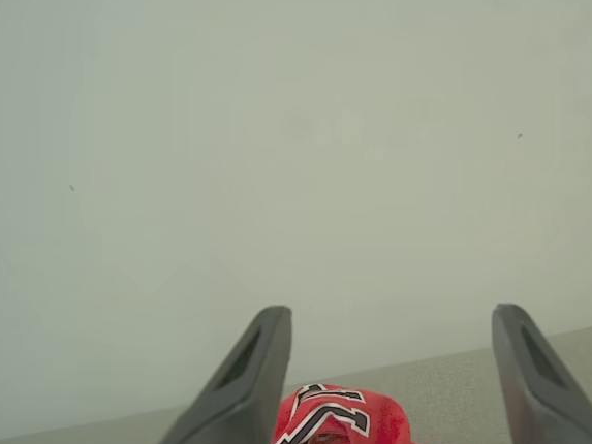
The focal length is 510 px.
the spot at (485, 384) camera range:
41.8 centimetres
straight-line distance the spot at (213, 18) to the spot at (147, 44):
8.3 centimetres
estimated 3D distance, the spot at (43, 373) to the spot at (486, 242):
62.8 centimetres
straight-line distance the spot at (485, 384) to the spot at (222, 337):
38.9 centimetres
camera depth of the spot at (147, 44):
64.3 centimetres
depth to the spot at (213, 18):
62.4 centimetres
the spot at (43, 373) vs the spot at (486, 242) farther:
The spot at (43, 373)
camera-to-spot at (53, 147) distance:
68.8 centimetres
